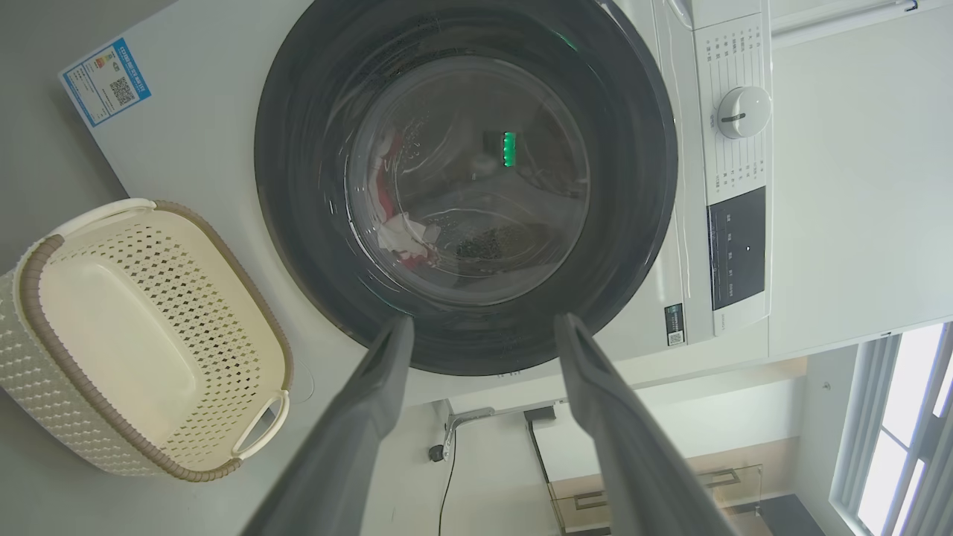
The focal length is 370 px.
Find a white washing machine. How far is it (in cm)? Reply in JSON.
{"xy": [574, 110], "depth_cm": 37.3}
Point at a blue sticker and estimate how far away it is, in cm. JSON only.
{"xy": [107, 86], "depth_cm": 36.9}
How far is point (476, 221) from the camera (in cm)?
46.1
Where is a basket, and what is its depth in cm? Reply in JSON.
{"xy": [147, 356], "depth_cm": 41.8}
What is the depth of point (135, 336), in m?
0.41
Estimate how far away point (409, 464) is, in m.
0.98
